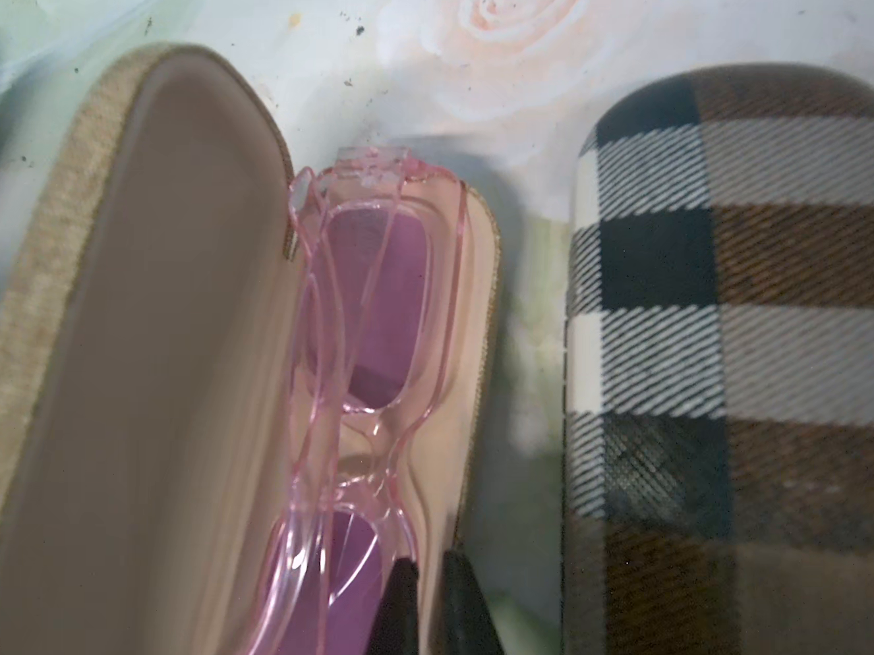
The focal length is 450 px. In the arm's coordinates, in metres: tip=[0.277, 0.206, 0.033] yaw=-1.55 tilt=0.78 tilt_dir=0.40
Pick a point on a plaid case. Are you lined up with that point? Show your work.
Plaid case: pixel (789, 556)
Going straight down, the gripper lands at: (434, 564)
Error right in the image ≈ 0.060 m
Error up in the image ≈ 0.011 m
Image right, in the arm's axes = (cos(yaw), sin(yaw)) = (cos(-1.55), sin(-1.55)) = (0.021, -1.000)
Image up, in the arm's axes = (-sin(yaw), cos(yaw)) = (1.000, 0.021)
Move = error right × image right + error up × image up = 0.060 × (0.021, -1.000) + 0.011 × (1.000, 0.021) = (0.012, -0.060) m
New position = tip + move = (0.277, 0.206) + (0.012, -0.060) = (0.289, 0.146) m
Distance to move = √(0.012² + (-0.060)²) = 0.061 m
Lined up (within 0.02 m)? 0.061 ≥ 0.02, so no
